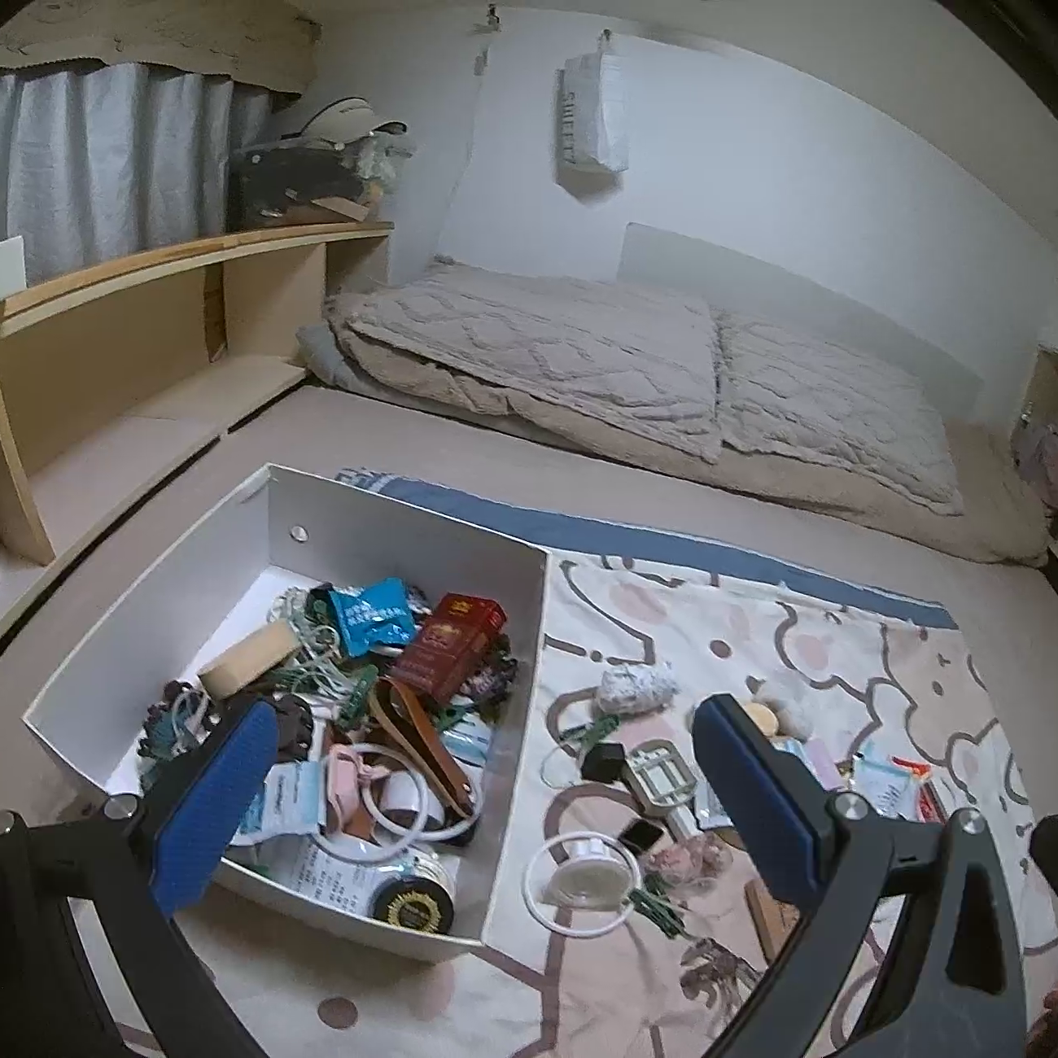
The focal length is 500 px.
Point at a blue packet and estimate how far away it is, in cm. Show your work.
Location: (374, 615)
Endpoints: (338, 624), (408, 606)
Span in pixels = √((408 - 338)² + (624 - 606)²) = 72 px
Physical span ≈ 6.0 cm
Distance = focal length · physical span / span in pixels = 500 · 6.0 / 72 = 41.7 cm
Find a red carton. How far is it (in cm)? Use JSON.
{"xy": [461, 630], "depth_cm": 36.6}
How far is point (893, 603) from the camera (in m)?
0.561
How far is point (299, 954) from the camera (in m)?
0.215
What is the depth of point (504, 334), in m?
0.819
